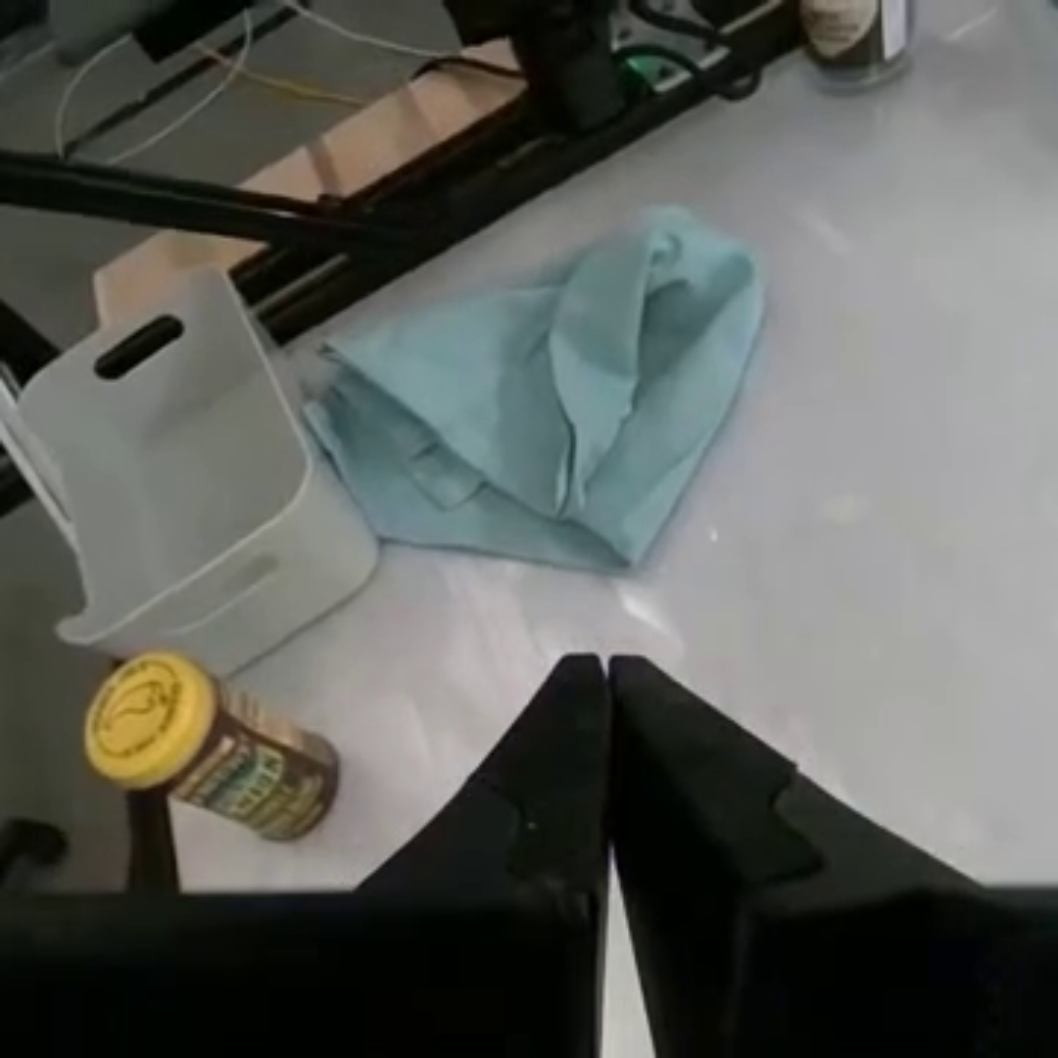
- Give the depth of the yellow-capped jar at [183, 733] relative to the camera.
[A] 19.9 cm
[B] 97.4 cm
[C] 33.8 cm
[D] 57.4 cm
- C
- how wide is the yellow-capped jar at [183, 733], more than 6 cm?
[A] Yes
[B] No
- B
